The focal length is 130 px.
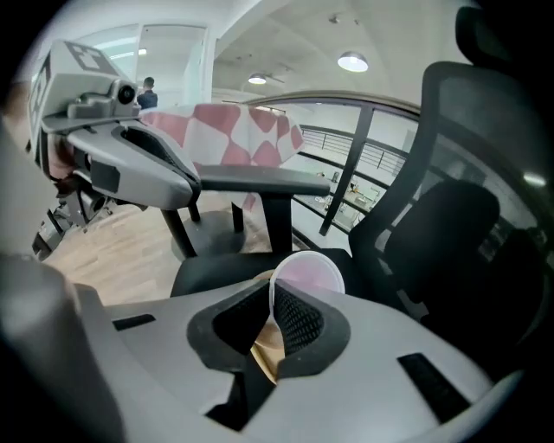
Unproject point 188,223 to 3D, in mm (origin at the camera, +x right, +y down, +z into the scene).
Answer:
(-726, 53, 992)

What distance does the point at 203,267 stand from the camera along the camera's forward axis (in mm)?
239

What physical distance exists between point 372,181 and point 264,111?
627 mm

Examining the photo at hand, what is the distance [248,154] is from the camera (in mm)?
272

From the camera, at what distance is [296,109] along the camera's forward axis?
215.18 inches

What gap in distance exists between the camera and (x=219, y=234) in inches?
37.55

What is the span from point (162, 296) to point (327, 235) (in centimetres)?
114.5

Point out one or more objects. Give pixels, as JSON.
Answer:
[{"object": "bowl", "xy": [264, 353]}, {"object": "cup", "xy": [307, 272]}]

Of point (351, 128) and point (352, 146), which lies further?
point (351, 128)

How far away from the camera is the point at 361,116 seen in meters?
0.49

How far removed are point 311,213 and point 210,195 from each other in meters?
1.10

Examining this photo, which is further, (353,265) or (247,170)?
(353,265)

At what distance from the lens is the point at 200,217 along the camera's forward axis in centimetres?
107.3

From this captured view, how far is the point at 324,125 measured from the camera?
17.074ft

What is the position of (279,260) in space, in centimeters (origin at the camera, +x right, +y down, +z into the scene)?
(1.0, 9.5, 28.4)

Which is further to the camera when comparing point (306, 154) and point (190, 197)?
point (306, 154)

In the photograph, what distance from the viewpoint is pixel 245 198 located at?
0.31 m

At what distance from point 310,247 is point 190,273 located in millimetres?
810
